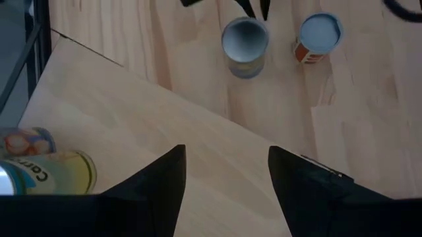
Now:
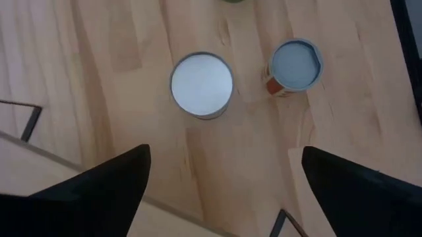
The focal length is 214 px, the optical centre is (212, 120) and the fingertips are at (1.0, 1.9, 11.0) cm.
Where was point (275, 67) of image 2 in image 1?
[302, 34]
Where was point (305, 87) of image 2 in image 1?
[328, 49]
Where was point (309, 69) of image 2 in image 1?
[331, 36]
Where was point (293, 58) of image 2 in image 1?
[318, 27]
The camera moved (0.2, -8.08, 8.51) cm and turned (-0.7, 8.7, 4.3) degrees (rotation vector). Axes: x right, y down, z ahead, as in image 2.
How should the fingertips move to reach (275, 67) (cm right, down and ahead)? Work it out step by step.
In image 1: (302, 34)
Lens distortion: small
With the camera's turn undone = (302, 34) rotated by (0.7, -8.7, -4.3) degrees = (260, 30)
Shift in y = 30 - 67 = -37 px
Pixels from centre = 30 - 120 = -90 px
Depth = (focal length * move down - pixels from centre * move ahead) / shift = (214 * (-8.08) - (-90) * 8.51) / (-37) = (-1729.12 - (-765.9)) / (-37) = -963.22 / (-37) = 26.0 cm
Right of the camera = (x - centre x) * depth / focal length = (275 - 212) * 26.0 / 214 = 7.7 cm
Down from the camera = (y - centre y) * depth / focal length = (67 - 120) * 26.0 / 214 = -6.4 cm
From the fingertips = (right, down, depth) - fingertips = (7.7, -6.4, 26.0) - (1.0, 1.9, 11.0) = (6.7, -8.3, 15.0) cm
Between the fingers? no
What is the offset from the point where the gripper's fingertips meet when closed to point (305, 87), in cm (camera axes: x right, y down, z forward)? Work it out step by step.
In image 1: (328, 49)
Lens distortion: small
With the camera's turn undone = (328, 49) rotated by (0.7, -8.7, -4.3) degrees = (284, 44)
Shift in y = 44 - 87 = -43 px
Pixels from centre = 44 - 120 = -76 px
Depth = (focal length * move down - pixels from centre * move ahead) / shift = (214 * (-8.08) - (-76) * 8.51) / (-43) = (-1729.12 - (-646.76)) / (-43) = -1082.36 / (-43) = 25.2 cm
Right of the camera = (x - centre x) * depth / focal length = (305 - 212) * 25.2 / 214 = 11.0 cm
Down from the camera = (y - centre y) * depth / focal length = (87 - 120) * 25.2 / 214 = -3.9 cm
From the fingertips = (right, down, depth) - fingertips = (11.0, -3.9, 25.2) - (1.0, 1.9, 11.0) = (10.0, -5.8, 14.2) cm
Between the fingers? no
